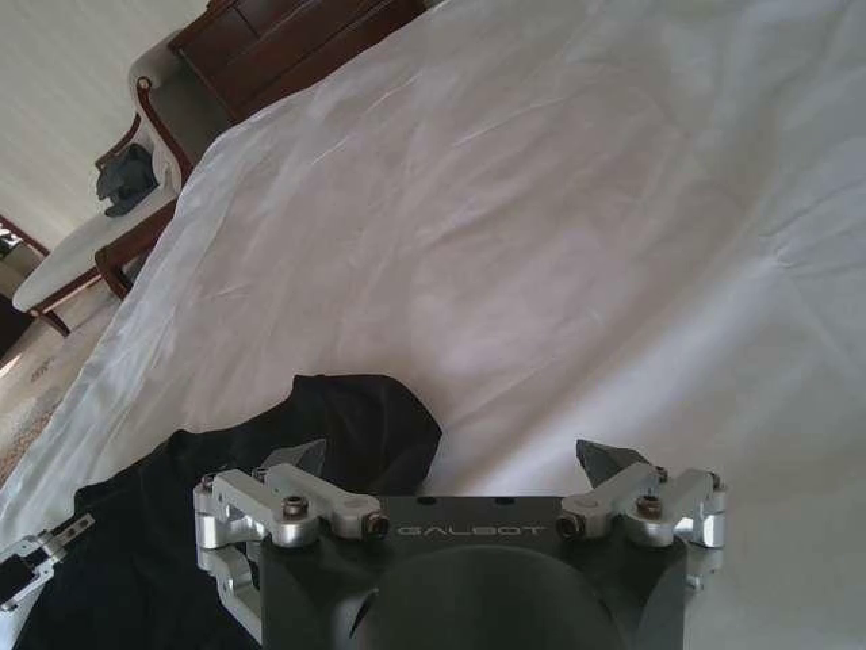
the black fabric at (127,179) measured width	38 centimeters.
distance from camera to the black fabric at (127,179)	297 centimeters.
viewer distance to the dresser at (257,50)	258 centimeters.
